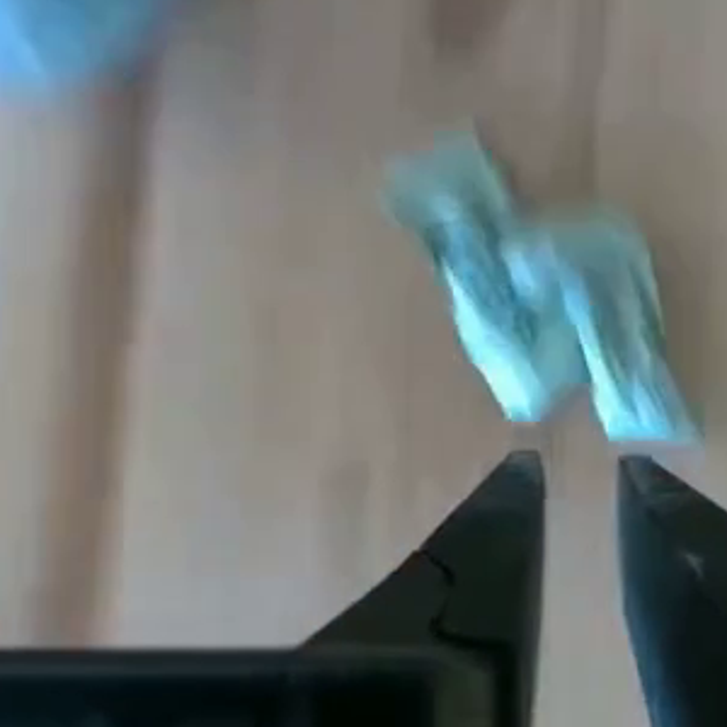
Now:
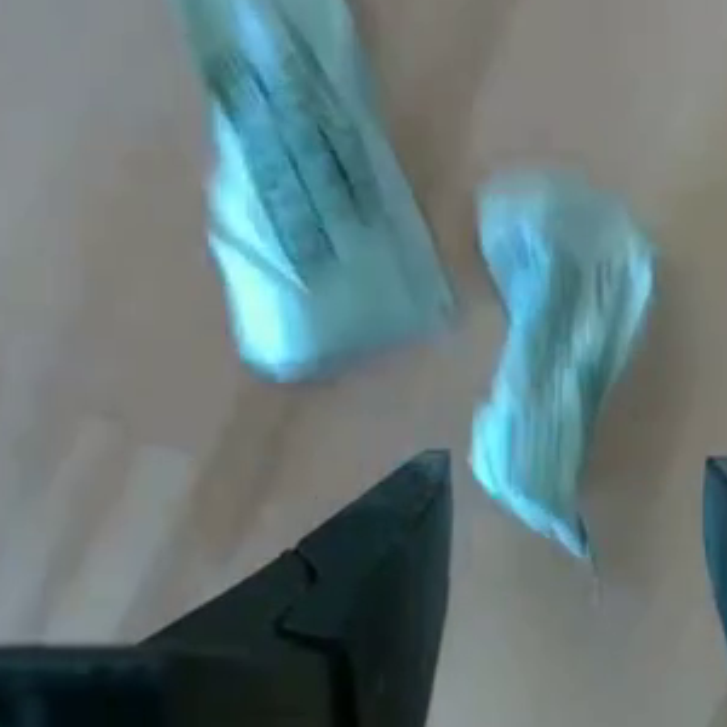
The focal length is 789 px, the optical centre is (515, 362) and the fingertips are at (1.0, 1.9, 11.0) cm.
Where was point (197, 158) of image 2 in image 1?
[438, 295]
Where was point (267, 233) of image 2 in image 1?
[492, 327]
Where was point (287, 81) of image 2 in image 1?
[472, 232]
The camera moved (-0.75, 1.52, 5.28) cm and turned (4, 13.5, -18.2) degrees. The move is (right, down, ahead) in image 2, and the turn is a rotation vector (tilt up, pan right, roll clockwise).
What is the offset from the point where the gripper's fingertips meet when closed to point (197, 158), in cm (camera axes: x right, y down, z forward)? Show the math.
Match in image 1: (438, 295)
Lens distortion: small
Corrected for the turn = (438, 295) rotated by (-4, -13.5, 18.2) degrees = (264, 296)
Parallax in y = 296 - 158 = 138 px
Pixels from centre = 296 - 362 = -66 px
Depth = (focal length * move down - pixels from centre * move ahead) / parallax = (789 * 1.52 - (-66) * 5.28) / 138 = (1199.28 - (-348.48)) / 138 = 1547.76 / 138 = 11.2 cm
Right of the camera = (x - centre x) * depth / focal length = (197 - 515) * 11.2 / 789 = -4.5 cm
Down from the camera = (y - centre y) * depth / focal length = (158 - 362) * 11.2 / 789 = -2.9 cm
Offset = (right, down, depth) - fingertips = (-4.5, -2.9, 11.2) - (1.0, 1.9, 11.0) = (-5.5, -4.8, 0.2) cm
Is that point where the fingertips would close? no
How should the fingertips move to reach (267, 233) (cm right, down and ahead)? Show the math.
Match in image 1: (492, 327)
Lens distortion: small
Corrected for the turn = (492, 327) rotated by (-4, -13.5, 18.2) degrees = (308, 345)
Parallax in y = 345 - 233 = 112 px
Pixels from centre = 345 - 362 = -17 px
Depth = (focal length * move down - pixels from centre * move ahead) / parallax = (789 * 1.52 - (-17) * 5.28) / 112 = (1199.28 - (-89.76)) / 112 = 1289.04 / 112 = 11.5 cm
Right of the camera = (x - centre x) * depth / focal length = (267 - 515) * 11.5 / 789 = -3.6 cm
Down from the camera = (y - centre y) * depth / focal length = (233 - 362) * 11.5 / 789 = -1.9 cm
Offset = (right, down, depth) - fingertips = (-3.6, -1.9, 11.5) - (1.0, 1.9, 11.0) = (-4.6, -3.8, 0.5) cm
Is that point where the fingertips would close? no
